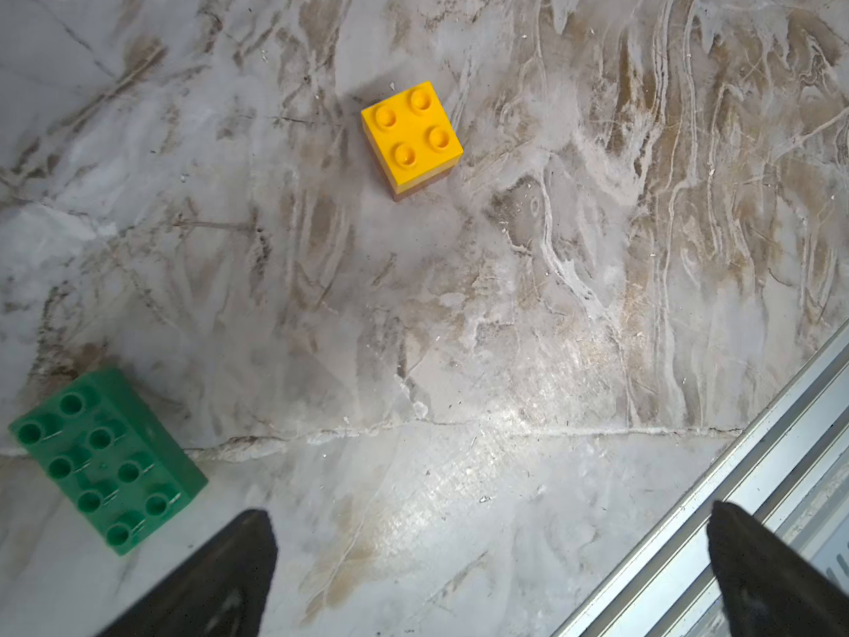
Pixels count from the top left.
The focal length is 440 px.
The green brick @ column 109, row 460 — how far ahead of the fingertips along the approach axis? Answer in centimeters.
6

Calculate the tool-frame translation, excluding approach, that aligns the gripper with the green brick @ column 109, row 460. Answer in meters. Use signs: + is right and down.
[-0.15, 0.05]

